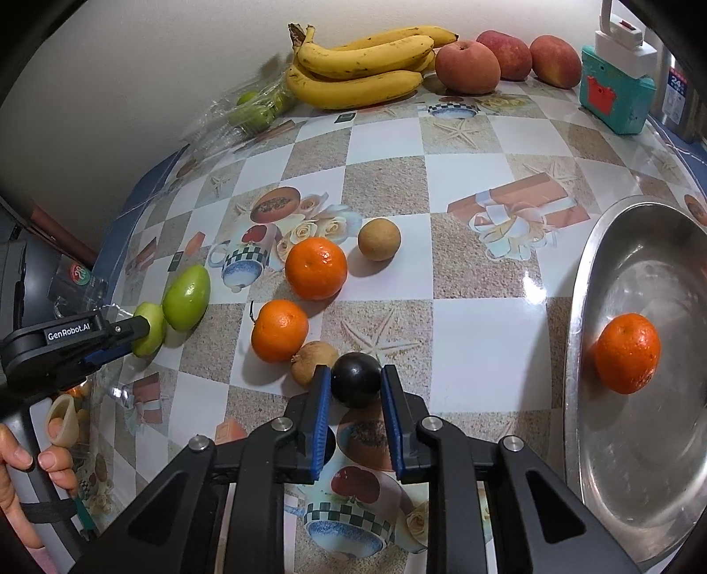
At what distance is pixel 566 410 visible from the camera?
7.7cm

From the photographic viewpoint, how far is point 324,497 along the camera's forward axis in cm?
12.2

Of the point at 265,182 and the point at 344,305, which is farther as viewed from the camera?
the point at 265,182

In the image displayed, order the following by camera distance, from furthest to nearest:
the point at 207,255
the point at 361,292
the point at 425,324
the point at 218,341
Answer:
the point at 207,255 → the point at 218,341 → the point at 361,292 → the point at 425,324

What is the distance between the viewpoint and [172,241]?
271 millimetres

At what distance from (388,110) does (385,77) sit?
0.142 ft

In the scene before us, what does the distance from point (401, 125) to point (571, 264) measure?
187mm

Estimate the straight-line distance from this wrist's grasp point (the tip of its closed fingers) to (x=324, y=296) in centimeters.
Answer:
5.1

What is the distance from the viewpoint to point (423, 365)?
13.6 centimetres

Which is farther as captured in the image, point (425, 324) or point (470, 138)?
point (470, 138)

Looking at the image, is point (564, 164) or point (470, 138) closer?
point (564, 164)

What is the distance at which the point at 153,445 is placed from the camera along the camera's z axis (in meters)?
0.173

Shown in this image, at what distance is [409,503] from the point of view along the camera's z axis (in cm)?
10.9

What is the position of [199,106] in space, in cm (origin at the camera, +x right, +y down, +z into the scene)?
(-29.9, -38.5, 35.9)

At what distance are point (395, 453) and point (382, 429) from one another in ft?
0.199

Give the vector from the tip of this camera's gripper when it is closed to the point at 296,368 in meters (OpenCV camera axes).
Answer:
(-0.030, -0.003, 0.006)

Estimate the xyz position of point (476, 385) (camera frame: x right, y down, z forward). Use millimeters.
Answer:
(63, 41, 122)

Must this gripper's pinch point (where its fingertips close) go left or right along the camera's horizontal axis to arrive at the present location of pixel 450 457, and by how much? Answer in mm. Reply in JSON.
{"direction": "right", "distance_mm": 25}

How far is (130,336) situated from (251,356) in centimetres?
11.2

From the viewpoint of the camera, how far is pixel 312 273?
0.477 feet

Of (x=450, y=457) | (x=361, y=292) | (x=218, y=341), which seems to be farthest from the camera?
(x=218, y=341)

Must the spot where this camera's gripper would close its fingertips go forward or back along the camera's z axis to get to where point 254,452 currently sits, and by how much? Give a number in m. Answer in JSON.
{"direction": "back", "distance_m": 0.065}

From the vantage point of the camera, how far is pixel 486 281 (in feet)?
0.459

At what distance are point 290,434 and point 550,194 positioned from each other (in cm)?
20.8

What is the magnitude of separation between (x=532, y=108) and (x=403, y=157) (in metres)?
0.164

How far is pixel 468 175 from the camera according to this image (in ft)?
0.553

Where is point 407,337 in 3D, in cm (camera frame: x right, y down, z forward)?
(3.0, 1.8, 14.4)
